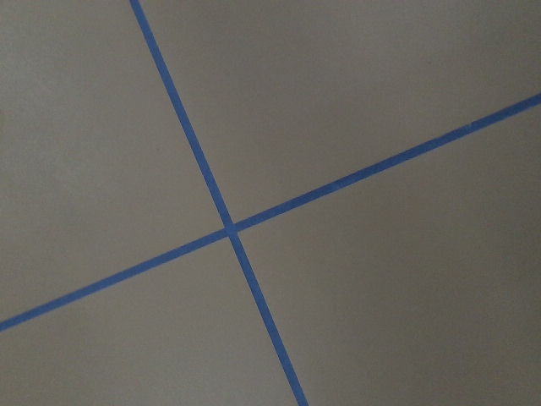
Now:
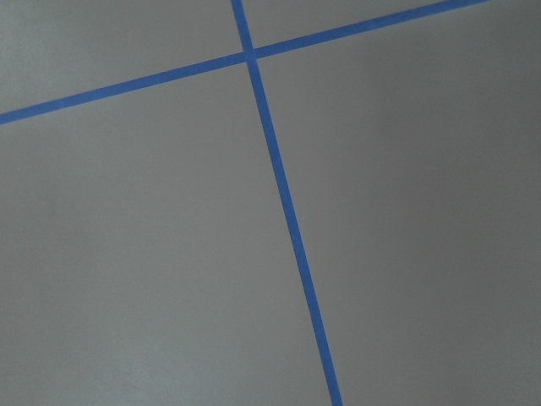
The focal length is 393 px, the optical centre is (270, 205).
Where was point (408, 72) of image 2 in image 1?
[377, 223]
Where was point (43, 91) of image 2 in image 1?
[59, 287]
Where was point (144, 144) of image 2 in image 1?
[151, 322]
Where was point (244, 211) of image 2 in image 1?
[247, 371]
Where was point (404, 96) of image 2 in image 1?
[377, 246]
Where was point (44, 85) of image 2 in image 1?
[58, 281]
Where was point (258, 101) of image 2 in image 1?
[244, 269]
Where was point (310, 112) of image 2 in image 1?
[293, 273]
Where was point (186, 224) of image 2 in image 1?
[197, 389]
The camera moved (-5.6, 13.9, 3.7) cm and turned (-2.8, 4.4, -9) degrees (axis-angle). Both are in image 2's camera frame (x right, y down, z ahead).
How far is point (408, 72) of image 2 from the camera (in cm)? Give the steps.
Same point in image 1: (377, 223)
Lens distortion: small
With the camera's turn undone = (377, 223) rotated by (2.8, -4.4, 9) degrees = (343, 218)
Disparity in y = 218 − 72 = 146 px
Pixels from centre = 218 − 205 = 13 px
Depth = (focal length × move down − pixels from centre × move ahead) ÷ disparity = (393 × 13.9 − 13 × 3.7) ÷ 146 = (5462.7 − 48.1) ÷ 146 = 5414.6 ÷ 146 = 37.1 cm
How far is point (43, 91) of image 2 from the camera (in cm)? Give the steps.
Same point in image 1: (59, 287)
Lens distortion: small
With the camera's turn undone = (59, 287) rotated by (2.8, -4.4, 9) degrees = (11, 233)
Disparity in y = 233 − 91 = 142 px
Pixels from centre = 233 − 205 = 28 px
Depth = (focal length × move down − pixels from centre × move ahead) ÷ disparity = (393 × 13.9 − 28 × 3.7) ÷ 142 = (5462.7 − 103.6) ÷ 142 = 5359.1 ÷ 142 = 37.7 cm
